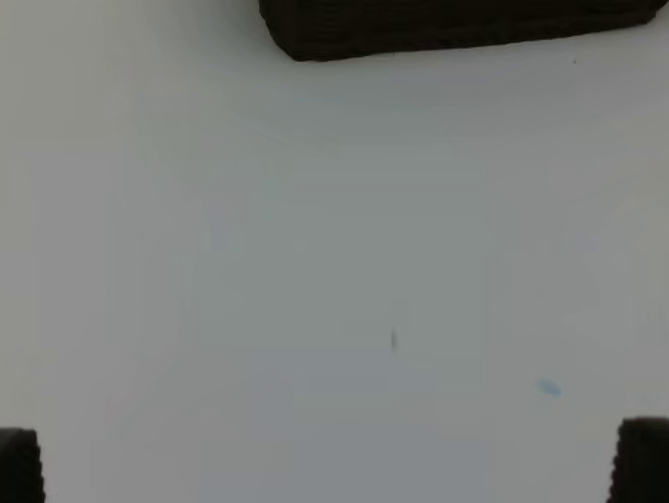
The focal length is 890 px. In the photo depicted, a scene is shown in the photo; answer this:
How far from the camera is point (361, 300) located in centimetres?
44.0

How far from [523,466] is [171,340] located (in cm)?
17.0

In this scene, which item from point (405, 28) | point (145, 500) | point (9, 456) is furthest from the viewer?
point (405, 28)

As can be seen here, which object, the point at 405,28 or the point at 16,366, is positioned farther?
the point at 405,28

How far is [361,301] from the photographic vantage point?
0.440 metres

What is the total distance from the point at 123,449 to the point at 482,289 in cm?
18.7

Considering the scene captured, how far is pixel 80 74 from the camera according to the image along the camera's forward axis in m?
0.525

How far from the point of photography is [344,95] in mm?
522

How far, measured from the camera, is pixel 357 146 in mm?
499

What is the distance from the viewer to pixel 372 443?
397 mm

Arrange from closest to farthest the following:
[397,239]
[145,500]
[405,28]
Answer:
[145,500], [397,239], [405,28]

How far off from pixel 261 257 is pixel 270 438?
3.86 inches

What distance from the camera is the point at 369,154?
496mm

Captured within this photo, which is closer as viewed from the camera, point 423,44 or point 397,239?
point 397,239

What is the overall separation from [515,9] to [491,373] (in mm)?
223

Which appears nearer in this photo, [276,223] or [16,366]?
[16,366]

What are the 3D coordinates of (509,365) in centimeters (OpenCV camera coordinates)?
(8.1, 5.3, 42.2)

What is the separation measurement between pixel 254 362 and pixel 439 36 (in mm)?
236

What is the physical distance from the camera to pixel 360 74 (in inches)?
20.96

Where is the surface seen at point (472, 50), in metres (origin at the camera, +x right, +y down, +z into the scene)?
(0.084, -0.122, 0.547)

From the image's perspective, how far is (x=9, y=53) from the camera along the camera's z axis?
533 mm

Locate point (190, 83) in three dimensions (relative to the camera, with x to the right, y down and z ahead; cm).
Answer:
(-8.5, -9.9, 52.4)

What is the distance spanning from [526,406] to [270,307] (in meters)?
0.128
